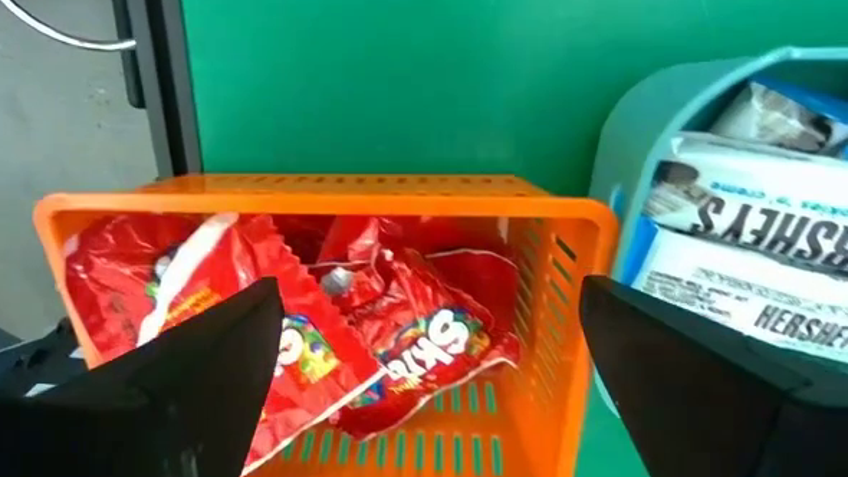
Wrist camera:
How far is the orange tray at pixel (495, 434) from where the fingertips are, in m?
About 0.094 m
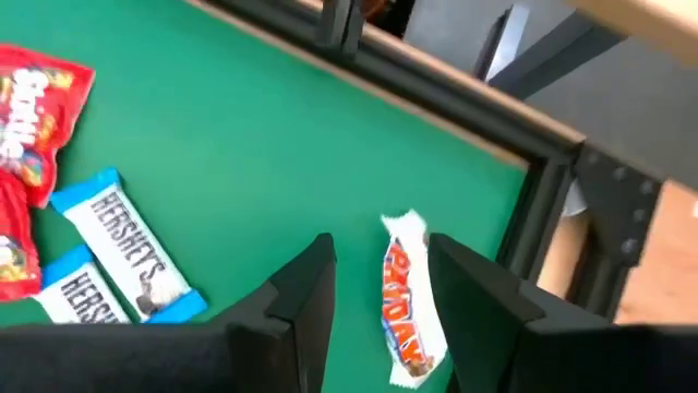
How far is the red packet at pixel (20, 273) from where the fingertips are, in m?
About 0.191 m
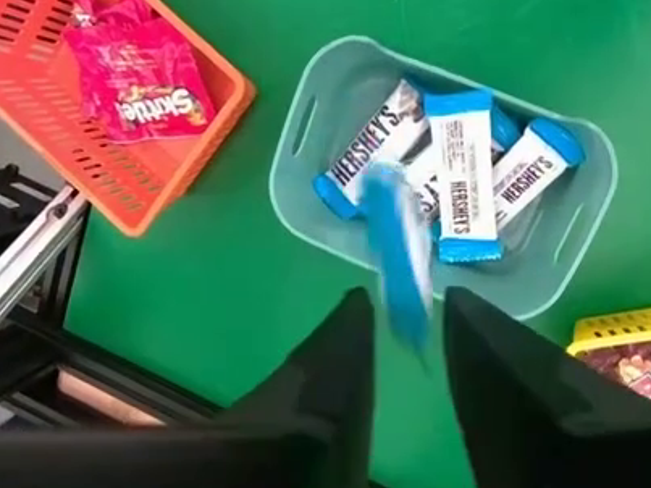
How far is the orange tray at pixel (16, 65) from where the fingertips are, in m?
About 0.328 m
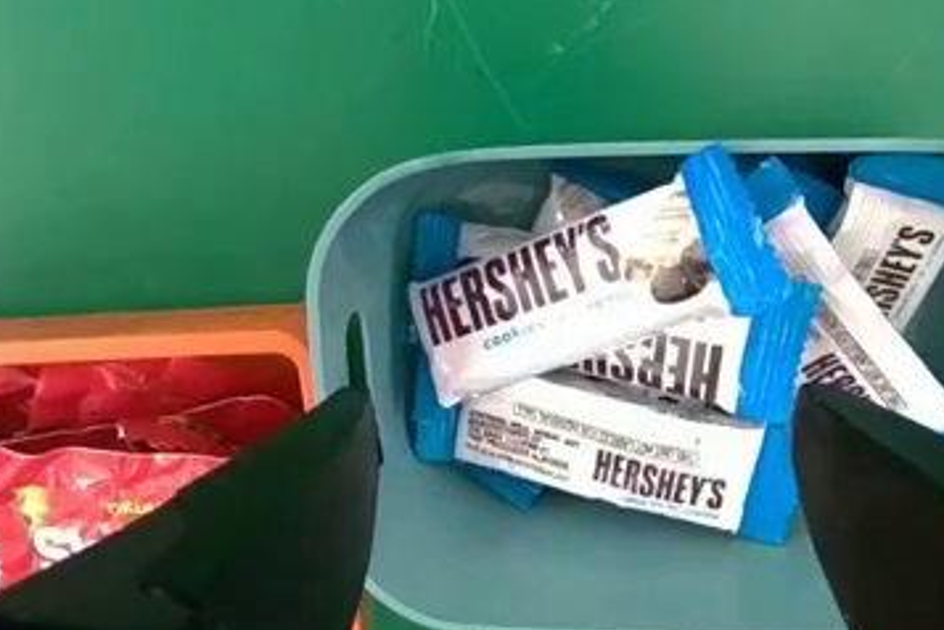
How far is the packet at pixel (918, 197) from where the fingertips are, in m?
About 0.117 m
